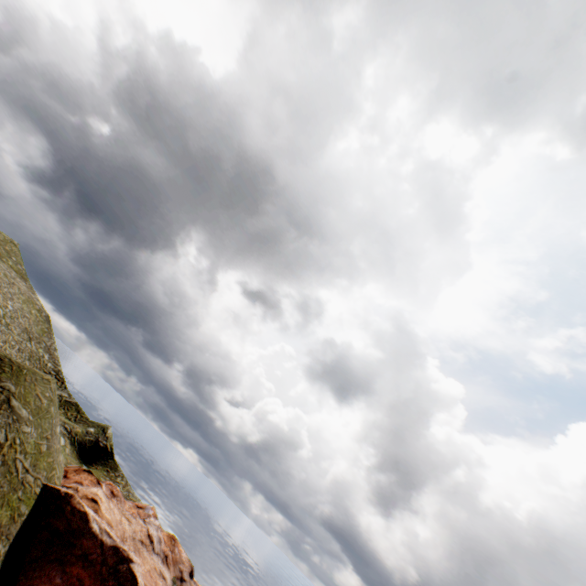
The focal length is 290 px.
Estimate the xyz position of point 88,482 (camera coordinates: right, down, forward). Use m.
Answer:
(-19.72, 18.31, 28.23)

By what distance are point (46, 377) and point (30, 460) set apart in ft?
25.1

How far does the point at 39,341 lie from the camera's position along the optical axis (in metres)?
50.9

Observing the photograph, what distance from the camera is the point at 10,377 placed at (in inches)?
959

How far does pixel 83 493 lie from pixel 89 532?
3908 millimetres

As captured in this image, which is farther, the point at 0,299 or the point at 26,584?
the point at 0,299

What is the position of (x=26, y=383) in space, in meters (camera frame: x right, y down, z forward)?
(-23.44, 7.92, 25.73)

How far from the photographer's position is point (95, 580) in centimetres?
2136

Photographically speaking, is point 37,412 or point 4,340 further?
point 4,340

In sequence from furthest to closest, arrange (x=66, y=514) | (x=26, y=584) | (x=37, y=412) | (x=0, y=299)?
(x=0, y=299) → (x=37, y=412) → (x=66, y=514) → (x=26, y=584)

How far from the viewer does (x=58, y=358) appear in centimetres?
5312

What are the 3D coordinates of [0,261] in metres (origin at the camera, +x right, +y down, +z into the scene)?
(-56.72, -6.13, 56.81)

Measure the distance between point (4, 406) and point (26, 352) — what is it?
101 feet

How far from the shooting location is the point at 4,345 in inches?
1658

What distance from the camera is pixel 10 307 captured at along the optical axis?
47.3 m

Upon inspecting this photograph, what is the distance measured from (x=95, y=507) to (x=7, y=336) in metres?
33.6

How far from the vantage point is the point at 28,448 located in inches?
915

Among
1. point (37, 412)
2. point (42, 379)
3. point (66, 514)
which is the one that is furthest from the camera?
point (42, 379)

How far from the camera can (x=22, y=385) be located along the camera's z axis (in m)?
25.3

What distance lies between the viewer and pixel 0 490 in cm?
2006

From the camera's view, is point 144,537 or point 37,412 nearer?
point 37,412

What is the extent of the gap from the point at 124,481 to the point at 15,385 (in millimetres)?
24046

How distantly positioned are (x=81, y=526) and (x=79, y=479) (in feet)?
21.0
